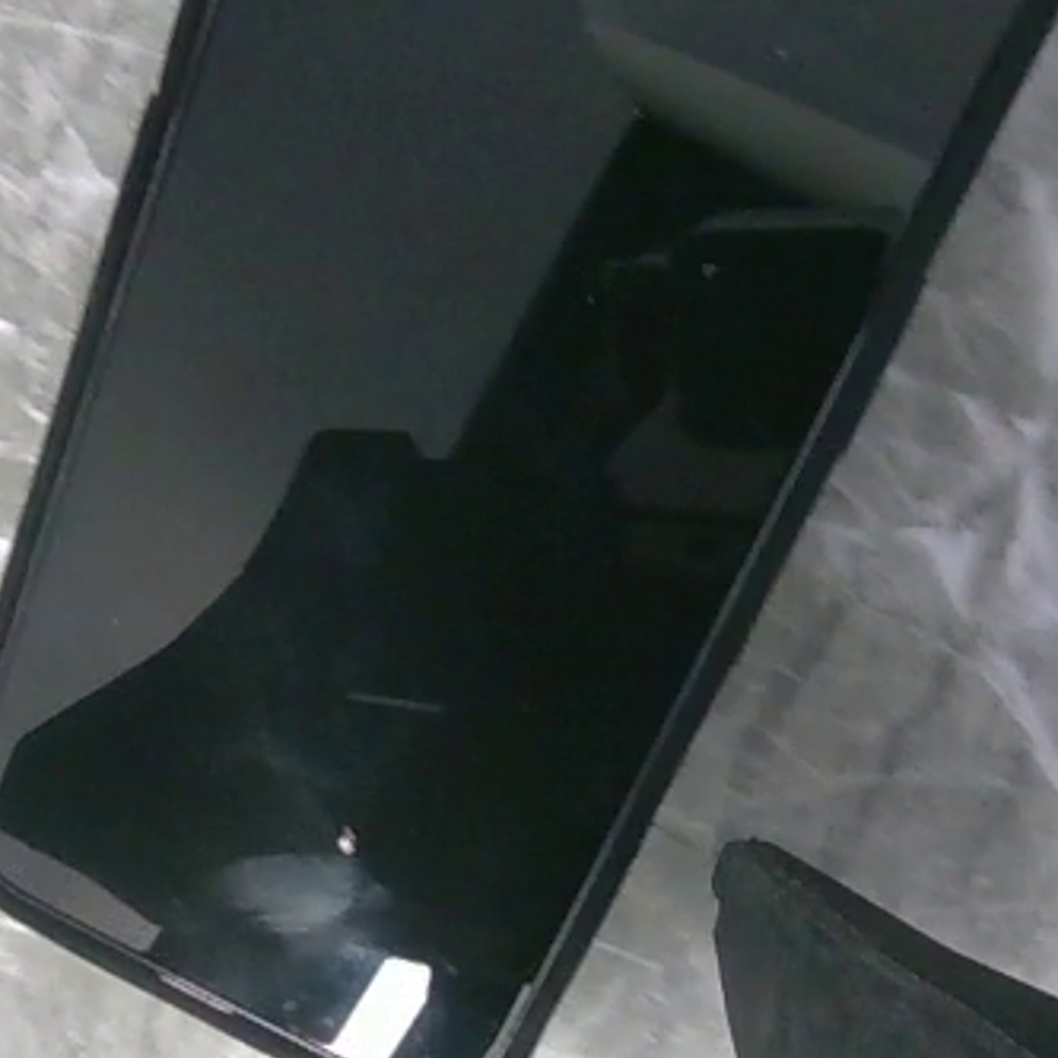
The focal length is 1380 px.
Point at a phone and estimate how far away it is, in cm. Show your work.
Location: (497, 284)
Edges: (76, 338), (739, 639)
Size in pixels = √((739 - 76)² + (639 - 338)²) = 728 px
Real size ≈ 7.9 cm
Depth = focal length · real size / size in pixels = 1380 · 7.9 / 728 = 15.0 cm
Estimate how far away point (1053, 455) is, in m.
0.135
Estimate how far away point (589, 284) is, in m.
0.136
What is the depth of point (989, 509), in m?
0.137
